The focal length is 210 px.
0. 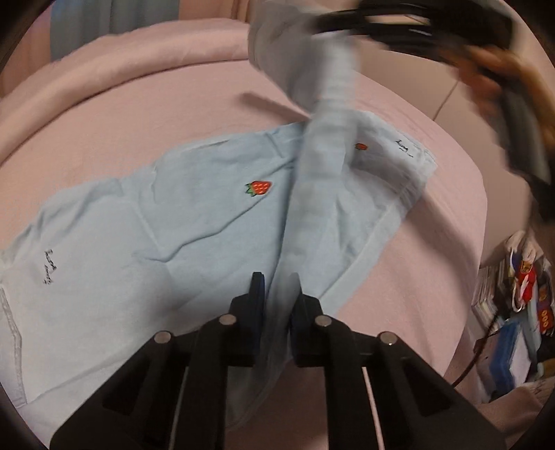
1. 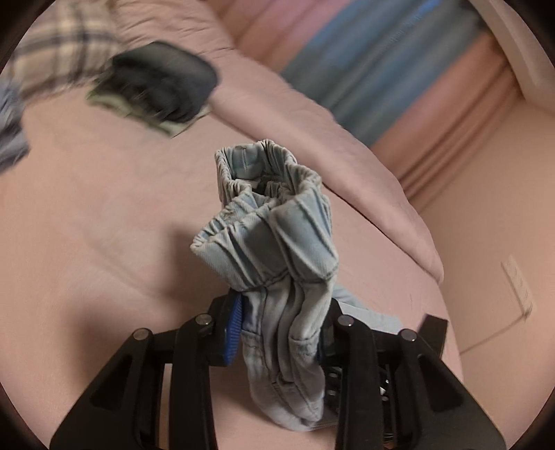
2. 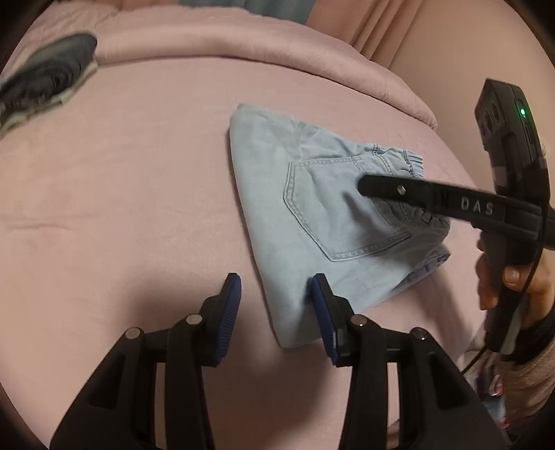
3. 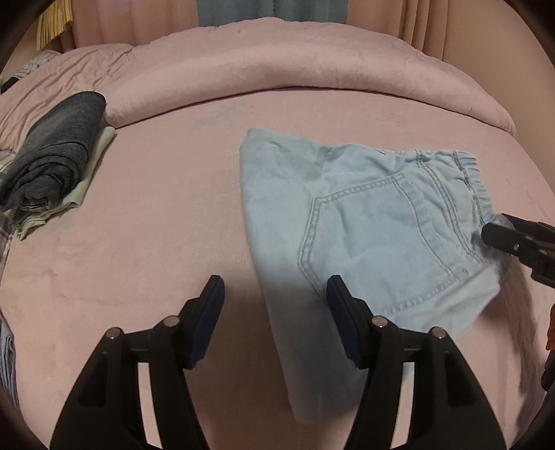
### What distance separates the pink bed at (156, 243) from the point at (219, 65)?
30.3cm.

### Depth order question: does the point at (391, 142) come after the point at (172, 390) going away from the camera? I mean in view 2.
Yes.

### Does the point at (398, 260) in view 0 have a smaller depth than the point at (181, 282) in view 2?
No.

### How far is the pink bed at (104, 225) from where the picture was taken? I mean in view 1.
17.5cm.

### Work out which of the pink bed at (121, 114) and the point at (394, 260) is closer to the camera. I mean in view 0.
The point at (394, 260).

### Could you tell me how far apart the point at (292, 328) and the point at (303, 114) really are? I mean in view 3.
27.2cm.

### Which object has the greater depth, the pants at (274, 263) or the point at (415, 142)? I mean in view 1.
The point at (415, 142).

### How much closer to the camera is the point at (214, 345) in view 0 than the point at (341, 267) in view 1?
34.7cm.

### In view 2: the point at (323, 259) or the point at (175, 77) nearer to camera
The point at (323, 259).

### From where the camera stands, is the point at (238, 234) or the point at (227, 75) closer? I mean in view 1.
The point at (238, 234).

